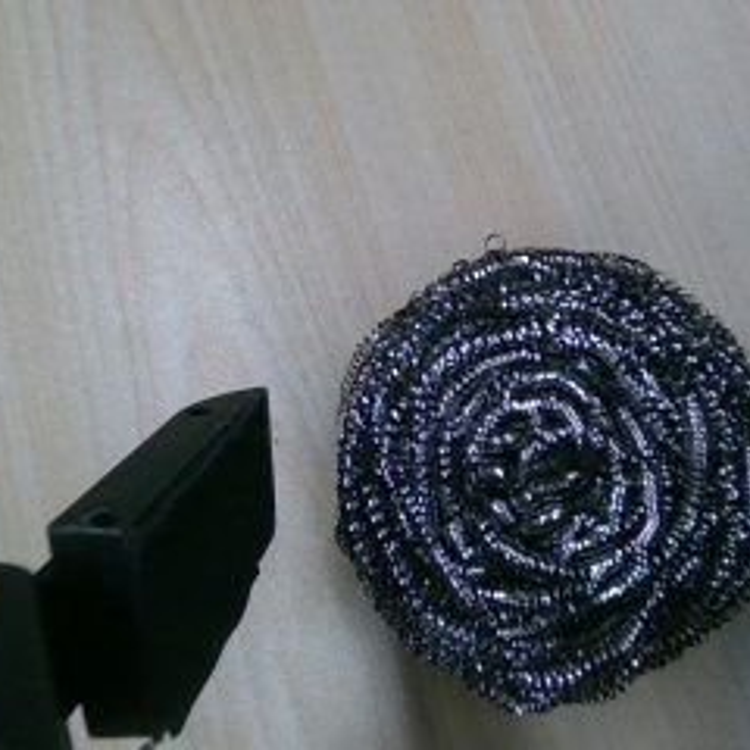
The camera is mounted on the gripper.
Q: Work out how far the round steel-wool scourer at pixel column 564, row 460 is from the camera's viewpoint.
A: Approximately 0.081 m.
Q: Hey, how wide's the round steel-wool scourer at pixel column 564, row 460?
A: Probably around 0.056 m.
